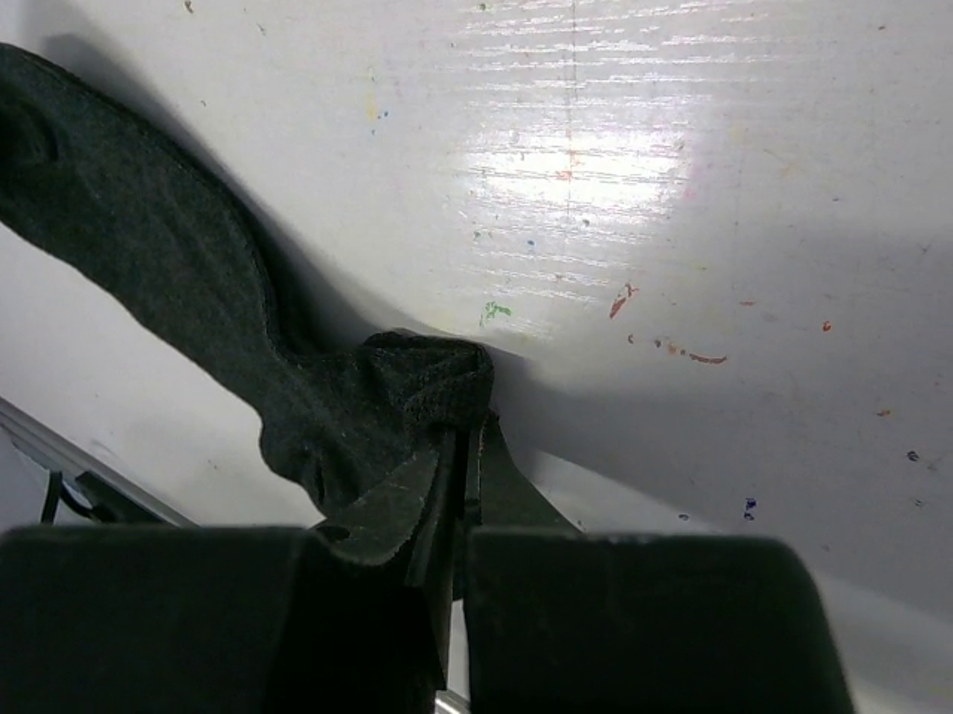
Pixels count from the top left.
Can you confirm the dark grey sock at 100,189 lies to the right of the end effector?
no
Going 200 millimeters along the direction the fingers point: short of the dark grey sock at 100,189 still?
no
